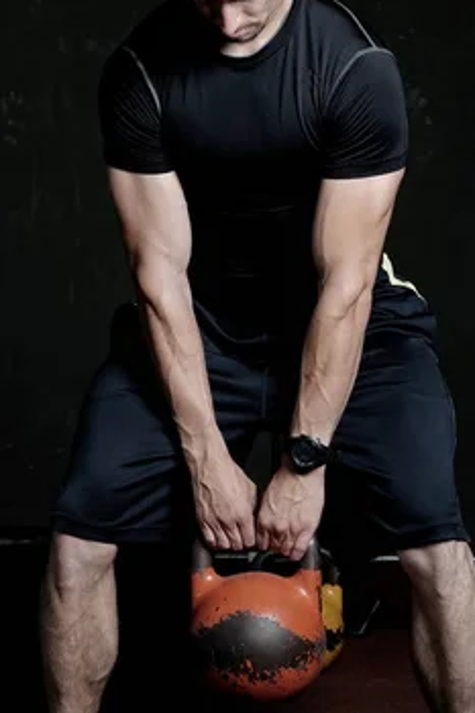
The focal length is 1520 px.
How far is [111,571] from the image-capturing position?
248 cm

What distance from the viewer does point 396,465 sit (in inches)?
93.5

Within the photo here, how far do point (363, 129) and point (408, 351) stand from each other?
39 cm

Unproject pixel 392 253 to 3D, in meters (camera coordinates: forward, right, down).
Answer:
(4.66, 0.47, -0.31)

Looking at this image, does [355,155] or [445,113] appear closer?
[355,155]

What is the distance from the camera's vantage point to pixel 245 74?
235 centimetres

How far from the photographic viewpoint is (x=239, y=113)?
7.72 feet

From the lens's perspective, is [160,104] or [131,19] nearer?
[160,104]

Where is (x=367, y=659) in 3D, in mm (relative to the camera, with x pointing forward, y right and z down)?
(3639, 313, 726)

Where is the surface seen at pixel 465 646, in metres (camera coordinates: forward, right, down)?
(2.35, 0.35, 0.45)

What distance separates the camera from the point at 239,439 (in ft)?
8.42

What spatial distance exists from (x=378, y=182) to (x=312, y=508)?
0.52m

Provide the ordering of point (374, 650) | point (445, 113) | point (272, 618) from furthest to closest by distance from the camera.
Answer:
point (445, 113) > point (374, 650) > point (272, 618)

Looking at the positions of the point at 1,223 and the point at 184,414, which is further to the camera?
the point at 1,223

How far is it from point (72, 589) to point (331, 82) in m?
0.90

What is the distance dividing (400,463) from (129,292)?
2.42 metres

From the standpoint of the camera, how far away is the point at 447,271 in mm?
4628

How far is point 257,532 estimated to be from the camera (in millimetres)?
2420

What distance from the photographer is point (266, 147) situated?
2.38m

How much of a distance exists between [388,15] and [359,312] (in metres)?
2.41

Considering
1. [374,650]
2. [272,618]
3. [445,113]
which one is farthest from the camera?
[445,113]

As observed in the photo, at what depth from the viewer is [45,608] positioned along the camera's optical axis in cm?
246

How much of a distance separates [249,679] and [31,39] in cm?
289
